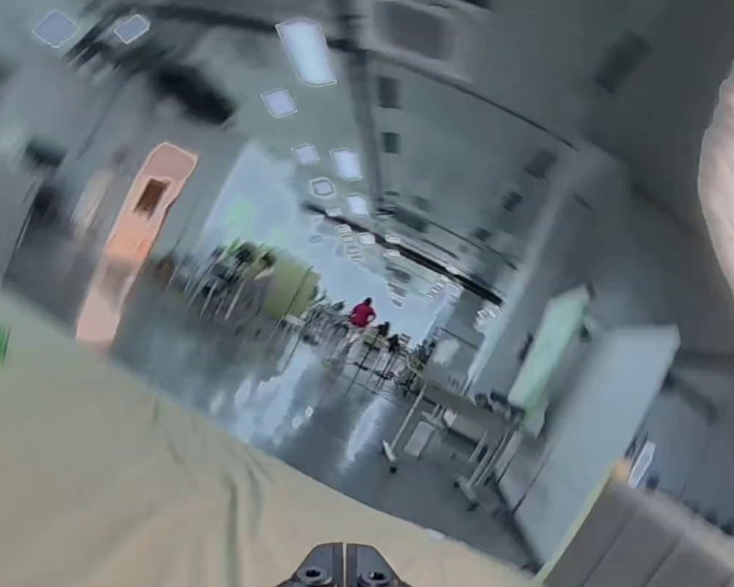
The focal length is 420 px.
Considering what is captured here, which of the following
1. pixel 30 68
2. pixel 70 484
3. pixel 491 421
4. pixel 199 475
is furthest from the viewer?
pixel 30 68

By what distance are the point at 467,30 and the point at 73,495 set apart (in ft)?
11.890

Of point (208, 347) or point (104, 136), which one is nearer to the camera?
point (208, 347)

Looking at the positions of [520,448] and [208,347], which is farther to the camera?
[208,347]

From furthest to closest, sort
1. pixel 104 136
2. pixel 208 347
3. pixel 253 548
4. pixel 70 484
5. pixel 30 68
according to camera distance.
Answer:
pixel 104 136, pixel 30 68, pixel 208 347, pixel 253 548, pixel 70 484

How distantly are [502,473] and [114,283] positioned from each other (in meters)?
4.830

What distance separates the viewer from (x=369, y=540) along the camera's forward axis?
788 mm

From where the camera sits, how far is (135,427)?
0.699 m

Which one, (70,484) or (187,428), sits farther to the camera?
(187,428)

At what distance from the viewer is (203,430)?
2.899ft

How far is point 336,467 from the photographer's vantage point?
8.930 ft

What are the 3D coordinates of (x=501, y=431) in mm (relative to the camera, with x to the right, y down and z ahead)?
(1125, 1103, 3220)

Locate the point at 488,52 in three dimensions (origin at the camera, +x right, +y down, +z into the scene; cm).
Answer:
(98.3, -200.2, 304.3)

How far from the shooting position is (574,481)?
2551mm

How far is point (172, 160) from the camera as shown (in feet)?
21.776

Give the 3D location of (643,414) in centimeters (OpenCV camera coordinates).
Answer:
(178.4, 69.1, 224.1)

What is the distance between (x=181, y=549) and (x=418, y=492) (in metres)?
3.024

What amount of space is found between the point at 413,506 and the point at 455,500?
3.028ft

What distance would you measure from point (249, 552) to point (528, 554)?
2.730 m

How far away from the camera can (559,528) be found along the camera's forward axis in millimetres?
2324

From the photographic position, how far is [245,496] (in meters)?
0.697

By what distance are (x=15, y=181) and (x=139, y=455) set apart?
2.444 metres

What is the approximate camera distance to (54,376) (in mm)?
677
